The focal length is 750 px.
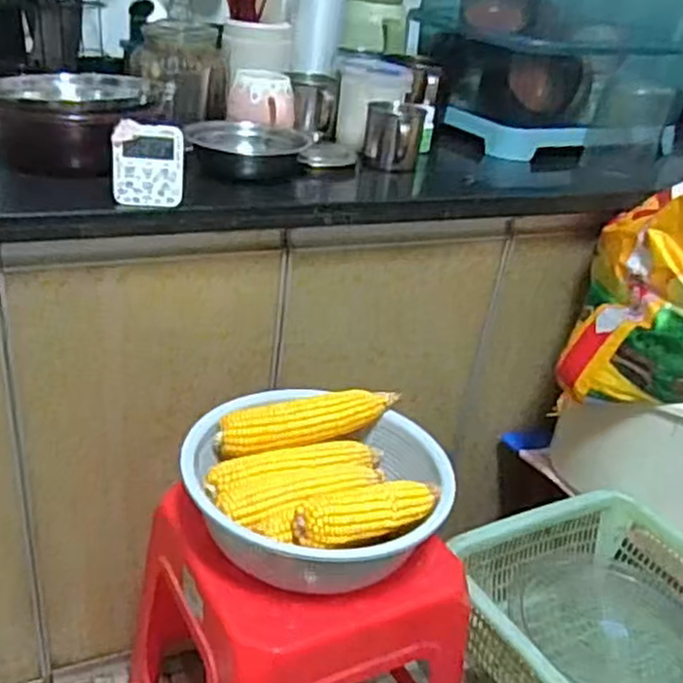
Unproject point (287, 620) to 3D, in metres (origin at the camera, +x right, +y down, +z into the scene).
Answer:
(-0.056, 0.282, 0.732)

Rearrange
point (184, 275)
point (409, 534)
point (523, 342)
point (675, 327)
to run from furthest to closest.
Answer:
point (523, 342)
point (675, 327)
point (184, 275)
point (409, 534)

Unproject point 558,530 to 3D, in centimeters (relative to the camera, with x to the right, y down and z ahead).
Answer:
(29.3, 26.1, 102.6)

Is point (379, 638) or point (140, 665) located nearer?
point (379, 638)

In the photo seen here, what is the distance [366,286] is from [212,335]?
0.221 m

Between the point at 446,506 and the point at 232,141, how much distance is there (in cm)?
52.6

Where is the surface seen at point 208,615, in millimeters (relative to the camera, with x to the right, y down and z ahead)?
(-143, 293, 769)

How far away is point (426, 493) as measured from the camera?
0.768 metres

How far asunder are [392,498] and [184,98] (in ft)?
1.986

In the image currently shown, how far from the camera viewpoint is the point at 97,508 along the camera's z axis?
39.84 inches

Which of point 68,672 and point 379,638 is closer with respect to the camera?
point 379,638

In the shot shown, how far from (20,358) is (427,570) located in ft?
1.736

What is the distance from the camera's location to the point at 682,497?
1.120 meters

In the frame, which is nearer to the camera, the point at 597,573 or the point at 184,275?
the point at 184,275

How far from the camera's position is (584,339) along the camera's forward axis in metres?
1.045

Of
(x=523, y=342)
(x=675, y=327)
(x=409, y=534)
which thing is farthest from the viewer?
(x=523, y=342)

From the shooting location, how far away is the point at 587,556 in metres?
1.057

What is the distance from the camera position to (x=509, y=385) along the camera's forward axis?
1.231 meters

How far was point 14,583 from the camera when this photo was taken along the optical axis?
3.284ft

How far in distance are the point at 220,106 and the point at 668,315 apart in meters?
0.673

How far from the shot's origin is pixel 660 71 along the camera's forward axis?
4.351ft

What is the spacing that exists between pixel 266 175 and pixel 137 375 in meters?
0.302

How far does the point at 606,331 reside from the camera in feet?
3.336
